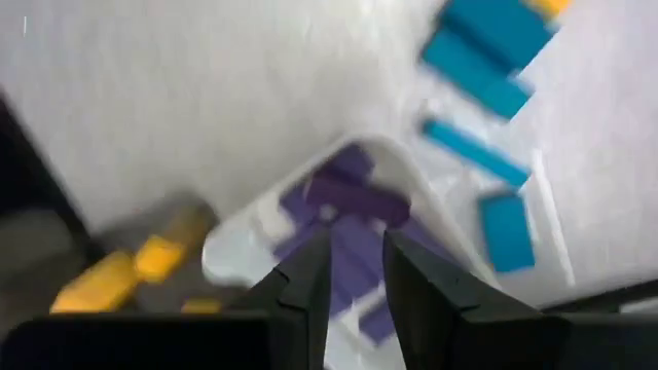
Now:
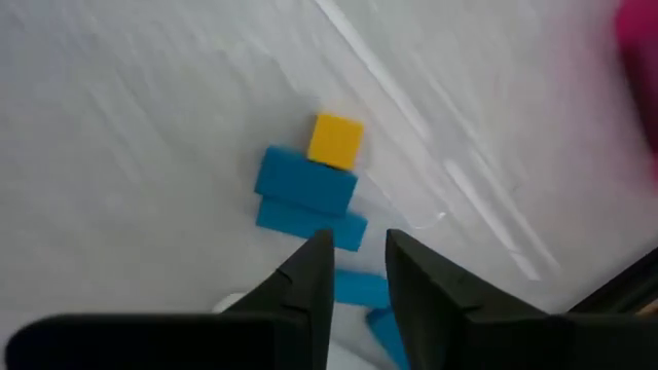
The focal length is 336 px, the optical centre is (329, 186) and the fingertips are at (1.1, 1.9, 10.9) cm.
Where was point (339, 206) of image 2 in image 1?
[527, 54]
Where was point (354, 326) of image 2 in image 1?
[462, 209]
